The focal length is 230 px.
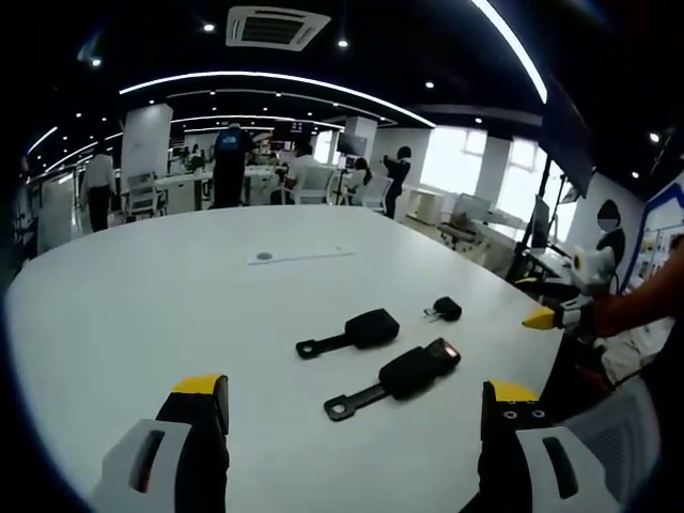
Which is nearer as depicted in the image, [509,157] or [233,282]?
[233,282]

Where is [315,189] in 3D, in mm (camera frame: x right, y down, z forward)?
(-461, -1080, 2690)

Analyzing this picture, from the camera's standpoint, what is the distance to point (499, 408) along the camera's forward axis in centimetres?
7.2

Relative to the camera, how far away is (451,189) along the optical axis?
461.9 centimetres

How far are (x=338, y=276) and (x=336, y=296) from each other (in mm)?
81

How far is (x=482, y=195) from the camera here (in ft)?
13.156

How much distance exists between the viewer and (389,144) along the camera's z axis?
581.5 centimetres

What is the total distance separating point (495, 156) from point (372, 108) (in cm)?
330.3

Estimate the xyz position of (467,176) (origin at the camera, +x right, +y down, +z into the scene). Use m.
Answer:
(2.563, -2.188, 4.225)

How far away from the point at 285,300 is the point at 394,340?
0.203 meters

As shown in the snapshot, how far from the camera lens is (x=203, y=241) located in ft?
1.839

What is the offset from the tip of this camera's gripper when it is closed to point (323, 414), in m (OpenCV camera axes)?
(-0.036, 0.099, 0.105)

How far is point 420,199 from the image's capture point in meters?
4.366

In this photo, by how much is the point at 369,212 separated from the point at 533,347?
3.312 feet

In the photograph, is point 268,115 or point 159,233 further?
point 268,115

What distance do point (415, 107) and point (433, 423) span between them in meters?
5.819

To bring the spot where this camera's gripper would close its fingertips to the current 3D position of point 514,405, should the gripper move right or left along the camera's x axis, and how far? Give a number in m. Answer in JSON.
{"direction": "right", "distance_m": 0.070}

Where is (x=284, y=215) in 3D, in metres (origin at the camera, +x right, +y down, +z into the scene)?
(-0.278, -0.247, 0.882)

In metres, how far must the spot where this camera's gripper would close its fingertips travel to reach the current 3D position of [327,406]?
0.146

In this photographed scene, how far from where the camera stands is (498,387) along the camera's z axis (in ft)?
0.293

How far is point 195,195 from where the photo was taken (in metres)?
2.173

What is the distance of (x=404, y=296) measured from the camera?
0.477 m

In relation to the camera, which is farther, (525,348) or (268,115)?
(268,115)

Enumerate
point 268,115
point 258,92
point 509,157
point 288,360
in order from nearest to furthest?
point 288,360 < point 509,157 < point 258,92 < point 268,115

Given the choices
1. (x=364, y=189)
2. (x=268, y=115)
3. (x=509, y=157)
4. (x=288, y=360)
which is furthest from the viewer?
(x=268, y=115)

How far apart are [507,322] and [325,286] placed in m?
0.435

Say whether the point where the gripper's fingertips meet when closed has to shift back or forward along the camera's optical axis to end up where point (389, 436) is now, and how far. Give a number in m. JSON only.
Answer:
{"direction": "forward", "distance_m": 0.089}
